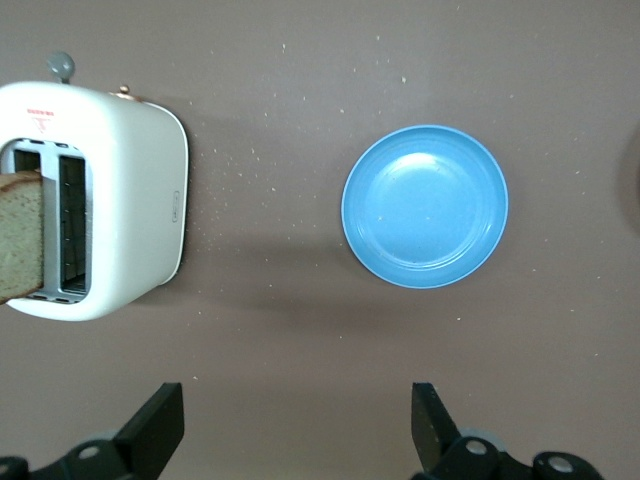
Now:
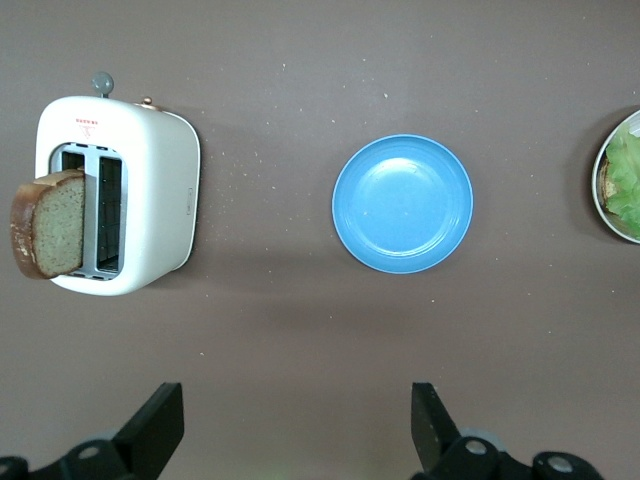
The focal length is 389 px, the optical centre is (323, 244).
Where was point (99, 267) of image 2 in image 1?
[64, 287]
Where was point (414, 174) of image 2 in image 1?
[437, 172]
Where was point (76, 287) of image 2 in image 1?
[38, 312]
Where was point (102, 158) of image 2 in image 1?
[63, 157]
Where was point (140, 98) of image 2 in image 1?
[115, 86]
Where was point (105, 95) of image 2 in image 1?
[65, 80]
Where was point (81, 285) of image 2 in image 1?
[43, 309]
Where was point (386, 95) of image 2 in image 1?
[404, 79]
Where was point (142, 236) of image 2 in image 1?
[113, 251]
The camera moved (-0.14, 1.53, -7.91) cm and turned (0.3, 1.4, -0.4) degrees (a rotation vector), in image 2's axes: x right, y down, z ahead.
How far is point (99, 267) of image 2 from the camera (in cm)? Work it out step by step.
Same point in image 1: (64, 287)
Lens distortion: small
With the camera's turn undone = (64, 287) rotated by (-0.3, -1.4, 0.4) degrees = (50, 288)
Disparity in x = 50 - 99 = -49 px
Pixels from centre = 50 - 323 = -273 px
Depth = (focal length * move right - pixels from centre * move ahead) / disparity = (389 * (-0.14) - (-273) * (-7.91)) / (-49) = (-54.46 - 2159.43) / (-49) = -2213.89 / (-49) = 45.2 cm
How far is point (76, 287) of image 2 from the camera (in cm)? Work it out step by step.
Same point in image 1: (38, 312)
Lens distortion: small
With the camera's turn undone = (38, 312) rotated by (-0.3, -1.4, 0.4) degrees = (22, 313)
Disparity in x = 22 - 76 = -54 px
Pixels from centre = 22 - 323 = -301 px
Depth = (focal length * move right - pixels from centre * move ahead) / disparity = (389 * (-0.14) - (-301) * (-7.91)) / (-54) = (-54.46 - 2380.91) / (-54) = -2435.37 / (-54) = 45.1 cm
